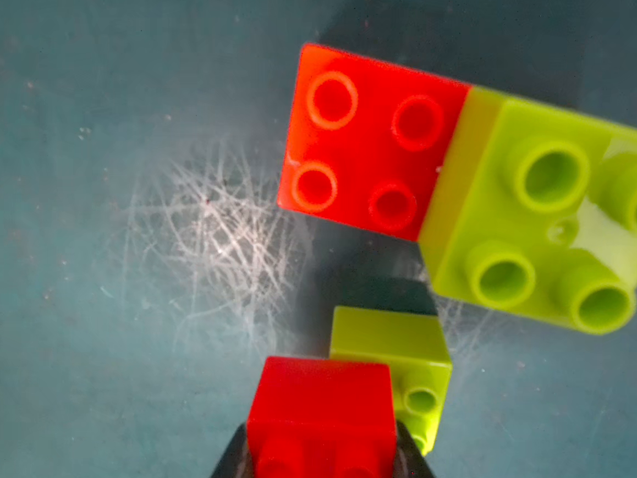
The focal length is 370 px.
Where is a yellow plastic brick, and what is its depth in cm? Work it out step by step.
Position in the image: (565, 197)
Edges: (535, 318), (590, 116)
Size in the image = √((590 − 535)² + (318 − 116)²) = 209 px
True size ≈ 3.1 cm
Depth = focal length × true size / size in the image = 370 × 3.1 / 209 = 5.5 cm
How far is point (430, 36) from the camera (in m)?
0.08
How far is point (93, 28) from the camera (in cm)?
9.0
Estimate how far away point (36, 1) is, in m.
0.09
